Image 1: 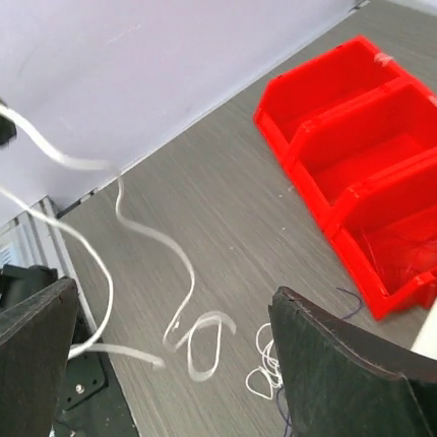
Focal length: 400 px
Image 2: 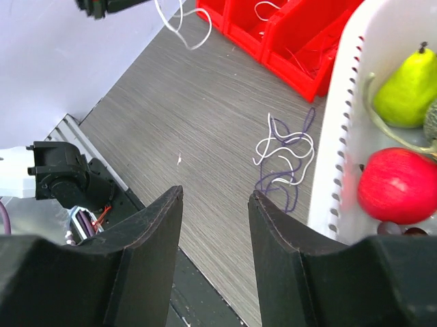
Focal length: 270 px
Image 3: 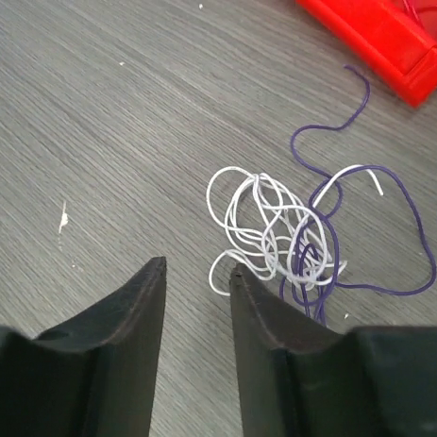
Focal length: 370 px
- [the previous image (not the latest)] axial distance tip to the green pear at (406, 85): 16.1 cm
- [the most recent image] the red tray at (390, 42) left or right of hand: right
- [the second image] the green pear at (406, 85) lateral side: right
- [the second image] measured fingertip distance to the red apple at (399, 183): 19.4 cm
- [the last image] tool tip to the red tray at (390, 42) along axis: 11.5 cm
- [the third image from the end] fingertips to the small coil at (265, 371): 32.6 cm
